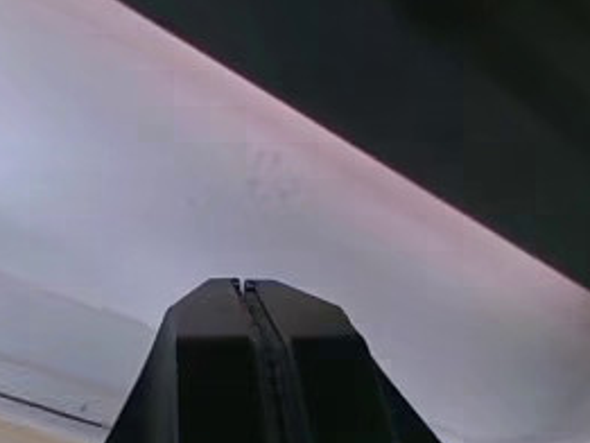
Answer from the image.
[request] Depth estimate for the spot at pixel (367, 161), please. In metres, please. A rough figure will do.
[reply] 0.14 metres
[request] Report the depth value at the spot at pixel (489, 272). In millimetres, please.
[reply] 145 millimetres
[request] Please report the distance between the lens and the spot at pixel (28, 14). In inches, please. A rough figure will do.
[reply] 4 inches
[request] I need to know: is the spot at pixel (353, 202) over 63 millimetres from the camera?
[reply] yes
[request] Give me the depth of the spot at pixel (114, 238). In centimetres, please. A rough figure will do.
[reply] 11 centimetres
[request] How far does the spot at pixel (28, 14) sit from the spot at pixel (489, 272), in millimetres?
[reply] 80 millimetres
